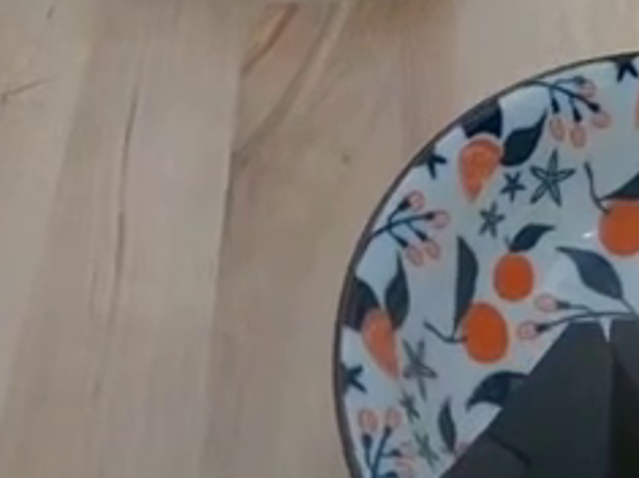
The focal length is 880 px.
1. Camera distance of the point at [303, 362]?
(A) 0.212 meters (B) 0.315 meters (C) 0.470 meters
(A) 0.212 meters
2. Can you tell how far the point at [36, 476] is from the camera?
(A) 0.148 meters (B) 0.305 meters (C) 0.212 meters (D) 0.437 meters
(C) 0.212 meters
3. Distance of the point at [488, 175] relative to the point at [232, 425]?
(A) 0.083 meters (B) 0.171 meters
(A) 0.083 meters
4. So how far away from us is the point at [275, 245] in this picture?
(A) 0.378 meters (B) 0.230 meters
(B) 0.230 meters
